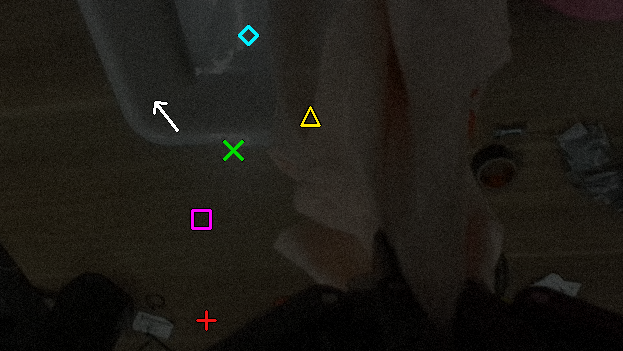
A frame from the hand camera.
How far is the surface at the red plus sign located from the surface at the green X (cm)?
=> Approx. 37.5 centimetres
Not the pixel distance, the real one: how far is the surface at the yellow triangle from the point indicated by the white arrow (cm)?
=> Approx. 35.2 centimetres
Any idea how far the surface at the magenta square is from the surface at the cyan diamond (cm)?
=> Approx. 28.4 centimetres
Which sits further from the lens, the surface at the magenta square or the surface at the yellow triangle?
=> The surface at the magenta square
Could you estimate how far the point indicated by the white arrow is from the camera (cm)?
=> Approx. 47.7 centimetres
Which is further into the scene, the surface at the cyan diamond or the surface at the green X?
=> The surface at the green X
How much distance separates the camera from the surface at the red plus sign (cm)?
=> Approx. 83.0 centimetres
